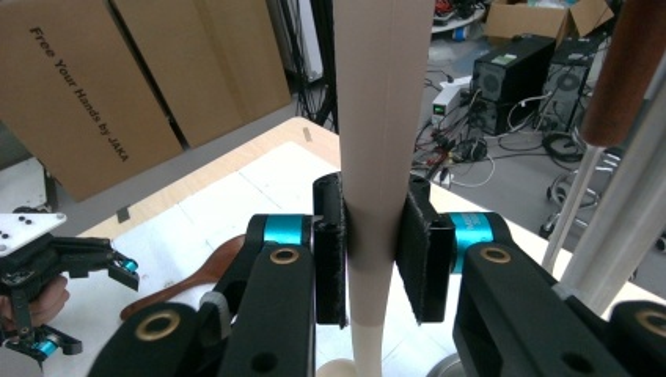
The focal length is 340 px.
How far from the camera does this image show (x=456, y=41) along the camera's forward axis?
2.722 meters

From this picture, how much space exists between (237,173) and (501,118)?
1421mm

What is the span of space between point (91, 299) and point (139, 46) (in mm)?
1614

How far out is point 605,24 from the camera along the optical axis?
7.598 ft

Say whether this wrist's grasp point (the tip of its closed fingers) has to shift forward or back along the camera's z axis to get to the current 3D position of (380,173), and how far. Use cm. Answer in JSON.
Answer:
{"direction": "back", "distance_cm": 3.3}

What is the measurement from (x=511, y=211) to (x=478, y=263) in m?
1.442

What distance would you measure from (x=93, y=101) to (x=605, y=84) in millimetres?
2077

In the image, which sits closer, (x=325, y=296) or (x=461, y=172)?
(x=325, y=296)

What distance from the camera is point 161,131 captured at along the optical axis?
195.7 cm

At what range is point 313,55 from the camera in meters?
2.126

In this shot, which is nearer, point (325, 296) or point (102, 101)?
point (325, 296)

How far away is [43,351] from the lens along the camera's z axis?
31.9cm

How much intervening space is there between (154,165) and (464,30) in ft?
8.188

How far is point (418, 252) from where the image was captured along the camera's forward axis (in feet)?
0.271

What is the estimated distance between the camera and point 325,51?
1.489 m

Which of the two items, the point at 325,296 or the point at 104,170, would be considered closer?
the point at 325,296

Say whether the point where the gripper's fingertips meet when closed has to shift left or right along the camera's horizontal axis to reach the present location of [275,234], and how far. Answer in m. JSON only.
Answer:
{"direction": "left", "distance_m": 0.022}

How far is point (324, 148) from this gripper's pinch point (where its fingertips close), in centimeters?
62.6

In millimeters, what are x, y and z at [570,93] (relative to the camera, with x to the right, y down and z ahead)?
(1050, -416, 1498)

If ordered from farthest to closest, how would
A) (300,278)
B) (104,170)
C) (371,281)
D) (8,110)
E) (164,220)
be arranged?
(104,170)
(8,110)
(164,220)
(371,281)
(300,278)

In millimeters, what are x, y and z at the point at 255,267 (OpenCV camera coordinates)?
(-15, 15, 64)

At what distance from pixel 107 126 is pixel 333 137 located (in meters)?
1.576

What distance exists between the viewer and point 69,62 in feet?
5.176

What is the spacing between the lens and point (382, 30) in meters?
0.059

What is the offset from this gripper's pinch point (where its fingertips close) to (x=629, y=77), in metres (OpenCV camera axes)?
(0.096, -0.046, 0.008)

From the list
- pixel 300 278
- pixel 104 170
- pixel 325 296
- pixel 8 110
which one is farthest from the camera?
pixel 104 170

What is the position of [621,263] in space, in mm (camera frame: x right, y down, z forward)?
(100, 26, 118)
